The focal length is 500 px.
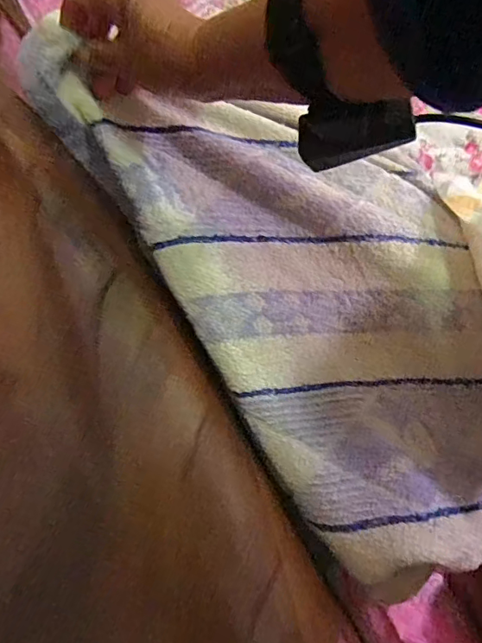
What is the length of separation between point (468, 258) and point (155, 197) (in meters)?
0.24

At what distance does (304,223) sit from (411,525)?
0.733ft

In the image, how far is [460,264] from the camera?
37.3 centimetres

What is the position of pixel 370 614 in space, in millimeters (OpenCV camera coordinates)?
(100, 223, 384)

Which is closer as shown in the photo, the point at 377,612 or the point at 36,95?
the point at 36,95

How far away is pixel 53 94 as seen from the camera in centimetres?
34.0

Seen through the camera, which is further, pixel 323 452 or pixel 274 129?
pixel 274 129

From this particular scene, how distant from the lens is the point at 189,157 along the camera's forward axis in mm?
373

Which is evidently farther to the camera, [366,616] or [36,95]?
[366,616]

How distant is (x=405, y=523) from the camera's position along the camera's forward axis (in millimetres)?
324

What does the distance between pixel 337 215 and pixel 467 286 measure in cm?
11.5

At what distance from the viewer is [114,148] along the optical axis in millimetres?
355

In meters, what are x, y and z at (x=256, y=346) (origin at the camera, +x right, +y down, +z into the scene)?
(0.013, 0.016, 0.354)

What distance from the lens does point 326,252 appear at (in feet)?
1.21

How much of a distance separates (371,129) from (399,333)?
0.520 feet

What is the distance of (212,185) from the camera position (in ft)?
1.22

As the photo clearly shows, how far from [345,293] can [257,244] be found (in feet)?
0.25

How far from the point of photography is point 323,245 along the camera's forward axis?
0.37 m

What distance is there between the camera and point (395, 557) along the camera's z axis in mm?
319

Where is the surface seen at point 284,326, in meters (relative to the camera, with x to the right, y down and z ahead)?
(0.033, 0.002, 0.360)

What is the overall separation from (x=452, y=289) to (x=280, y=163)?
0.16 metres
